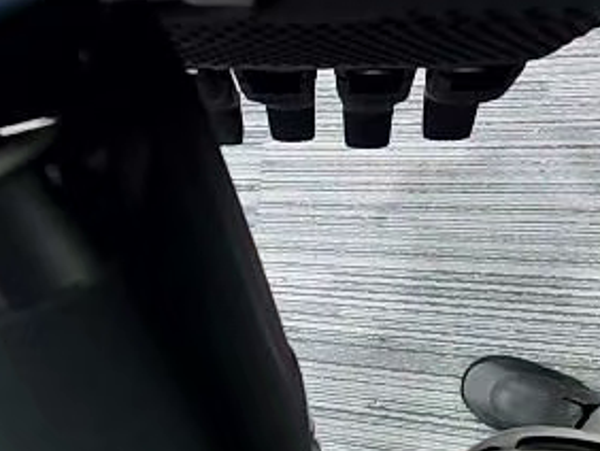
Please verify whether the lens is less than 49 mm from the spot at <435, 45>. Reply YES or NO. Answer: NO
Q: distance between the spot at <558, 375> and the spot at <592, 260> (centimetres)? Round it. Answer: The Euclidean distance from the spot at <558, 375> to the spot at <592, 260> measures 11 cm.
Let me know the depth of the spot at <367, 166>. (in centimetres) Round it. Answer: The spot at <367, 166> is at a depth of 68 cm.
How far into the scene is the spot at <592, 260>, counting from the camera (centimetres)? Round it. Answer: The camera is separated from the spot at <592, 260> by 58 cm.
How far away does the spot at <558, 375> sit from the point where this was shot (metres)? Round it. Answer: Looking through the camera, the spot at <558, 375> is about 0.58 m away.
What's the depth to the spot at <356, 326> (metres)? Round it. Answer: In camera coordinates, the spot at <356, 326> has a depth of 0.65 m.
